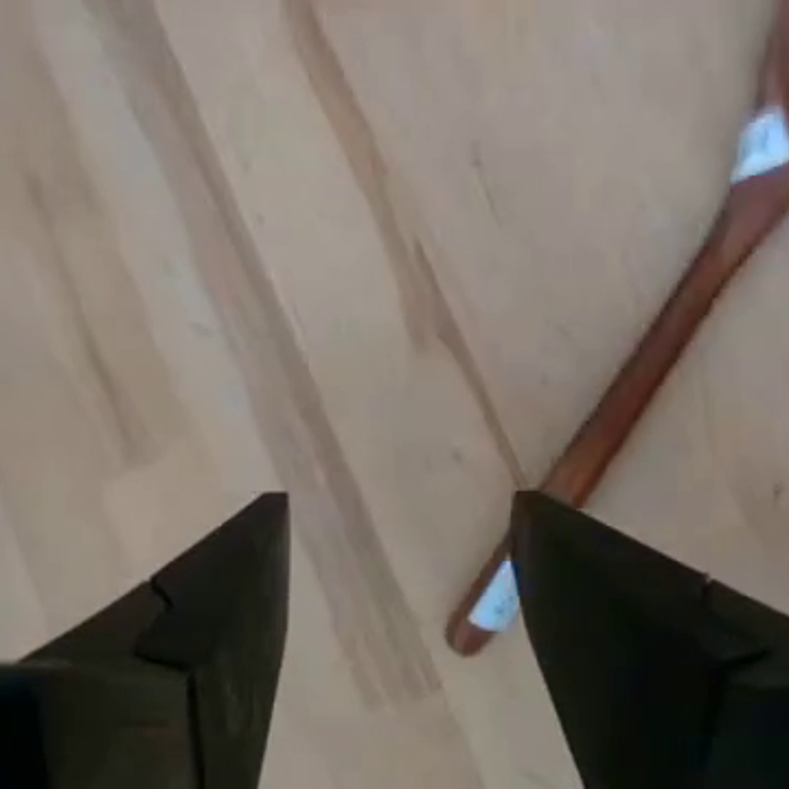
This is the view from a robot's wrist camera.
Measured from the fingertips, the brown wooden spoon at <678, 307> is 11 cm away.
